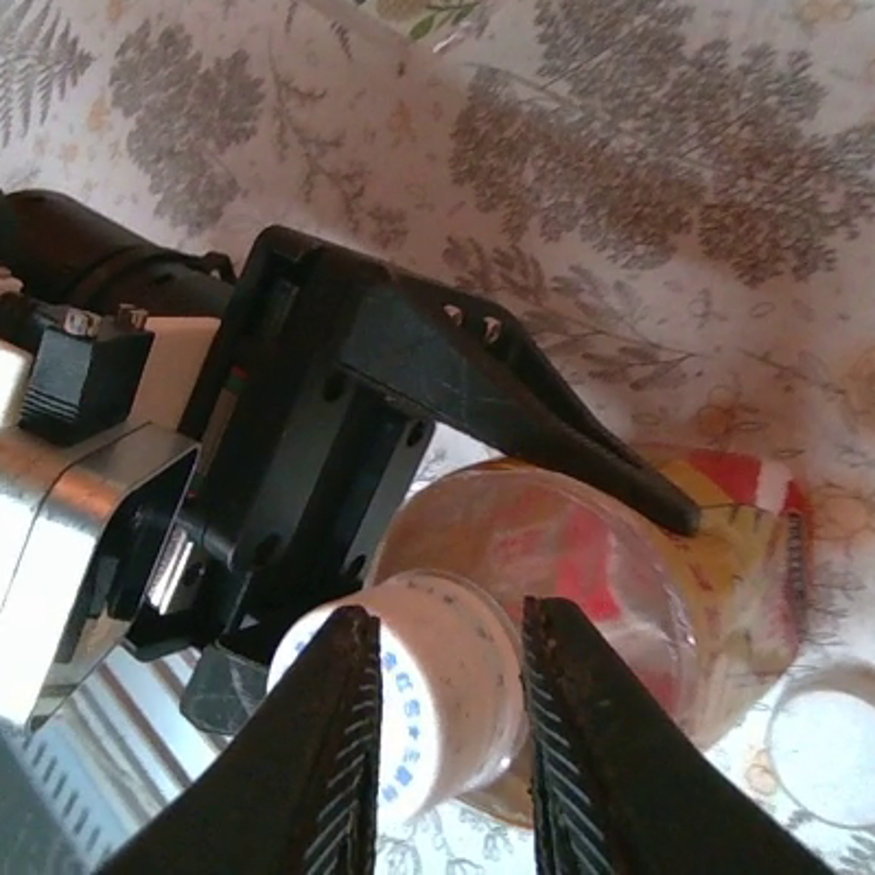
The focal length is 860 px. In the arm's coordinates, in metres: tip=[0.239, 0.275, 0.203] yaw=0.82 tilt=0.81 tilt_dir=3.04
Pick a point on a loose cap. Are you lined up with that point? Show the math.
Loose cap: at (847, 751)
Going straight down, the gripper lands at: (618, 591)
Offset right in the image ≈ 0.014 m
Offset up in the image ≈ -0.058 m
Image right, in the arm's axes = (cos(yaw), sin(yaw)) = (cos(0.82), sin(0.82)) = (0.682, 0.731)
Image up, in the arm's axes = (-sin(yaw), cos(yaw)) = (-0.731, 0.682)
Move = offset right × image right + offset up × image up = 0.014 × (0.682, 0.731) + (-0.058) × (-0.731, 0.682) = (0.052, -0.029) m
New position = tip + move = (0.239, 0.275) + (0.052, -0.029) = (0.291, 0.246) m
Distance to move = √(0.052² + (-0.029)²) = 0.060 m
Lined up (within 0.02 m)? 0.060 ≥ 0.02, so no
